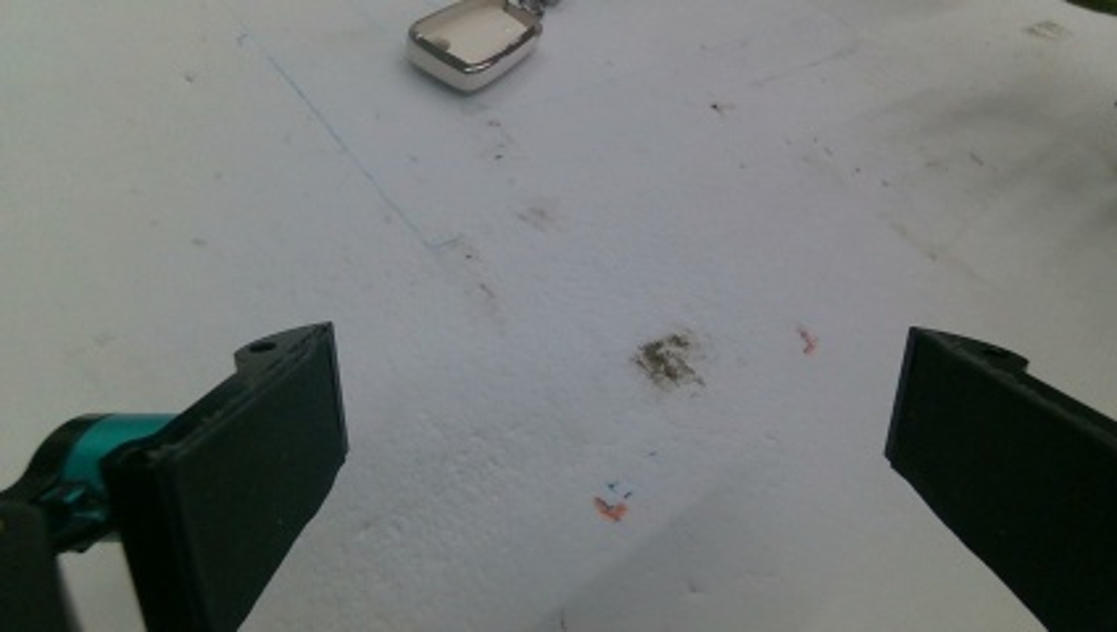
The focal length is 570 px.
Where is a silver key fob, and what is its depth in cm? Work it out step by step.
Position in the image: (478, 40)
Edges: (409, 47), (533, 47)
Size in the image = 533 − 409 = 124 px
Physical size ≈ 5.8 cm
Depth = focal length × physical size ÷ size in the image = 570 × 5.8 ÷ 124 = 26.7 cm
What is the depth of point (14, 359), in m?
0.152
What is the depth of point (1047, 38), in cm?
42.8
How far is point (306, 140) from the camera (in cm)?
21.9
